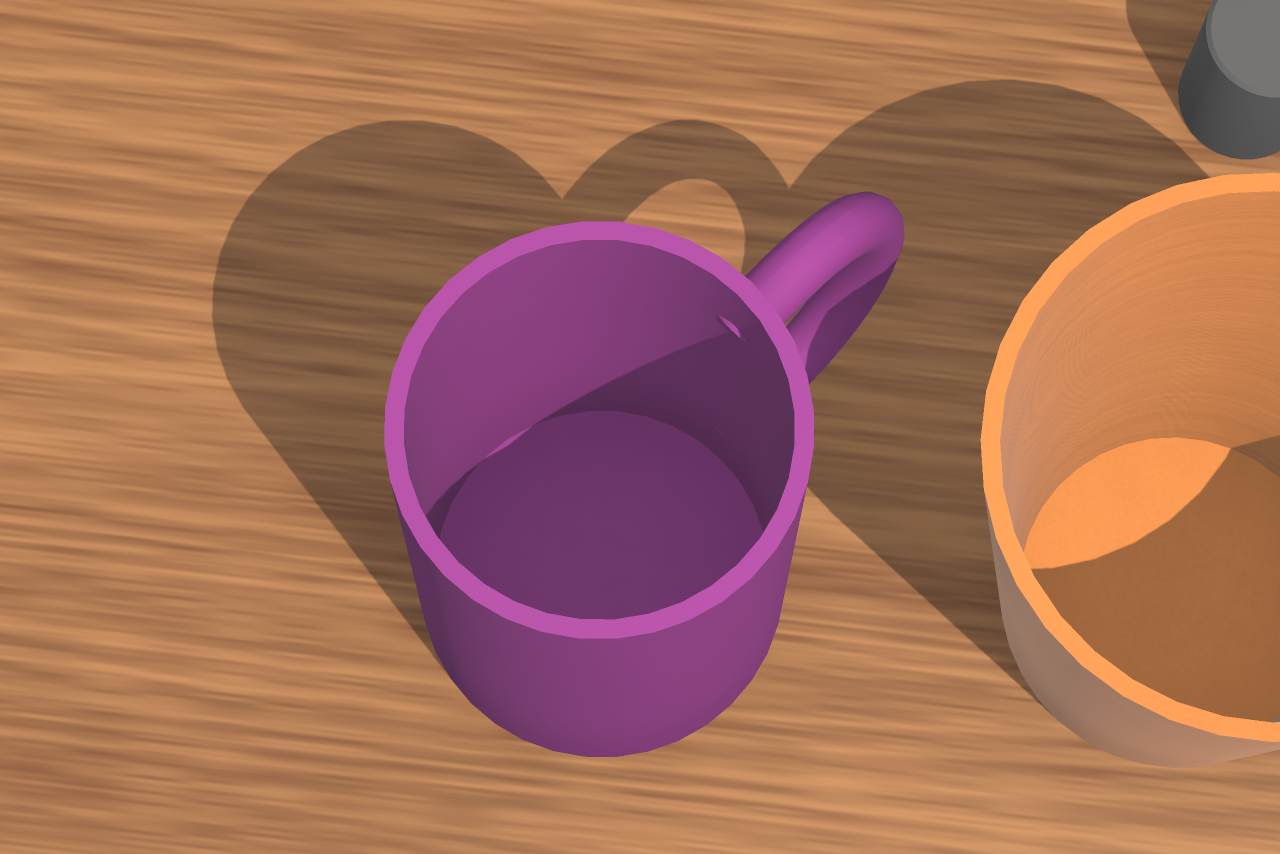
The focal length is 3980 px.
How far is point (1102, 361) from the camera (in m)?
0.68
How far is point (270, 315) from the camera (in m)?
0.73
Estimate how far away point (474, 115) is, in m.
0.74
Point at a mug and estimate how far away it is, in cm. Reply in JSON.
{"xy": [619, 465], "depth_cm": 72.3}
